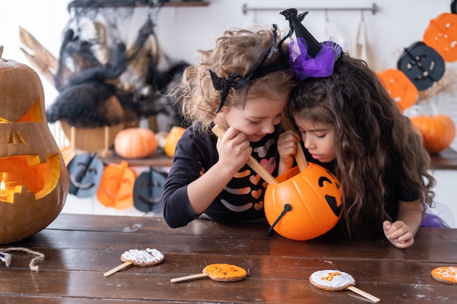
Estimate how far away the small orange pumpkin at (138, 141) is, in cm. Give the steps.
Edge pixels: (114, 143), (157, 143)
True size ≈ 23.4 cm
Size in pixels = 157 - 114 = 43 px
Focal length ≈ 500 px
Depth = focal length * true size / size in pixels = 500 * 23.4 / 43 = 272.1 cm
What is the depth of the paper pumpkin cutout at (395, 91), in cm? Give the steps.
Edge pixels: (385, 69), (413, 104)
True size ≈ 22.5 cm
Size in pixels = sqrt((413 - 385)^2 + (104 - 69)^2) = 45 px
Depth = focal length * true size / size in pixels = 500 * 22.5 / 45 = 250.0 cm
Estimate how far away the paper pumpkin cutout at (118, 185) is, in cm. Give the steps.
Edge pixels: (122, 160), (122, 210)
True size ≈ 26.2 cm
Size in pixels = 210 - 160 = 50 px
Depth = focal length * true size / size in pixels = 500 * 26.2 / 50 = 262.0 cm
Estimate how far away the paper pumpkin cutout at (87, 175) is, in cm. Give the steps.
Edge pixels: (85, 153), (85, 198)
True size ≈ 23.7 cm
Size in pixels = 198 - 153 = 45 px
Depth = focal length * true size / size in pixels = 500 * 23.7 / 45 = 263.3 cm
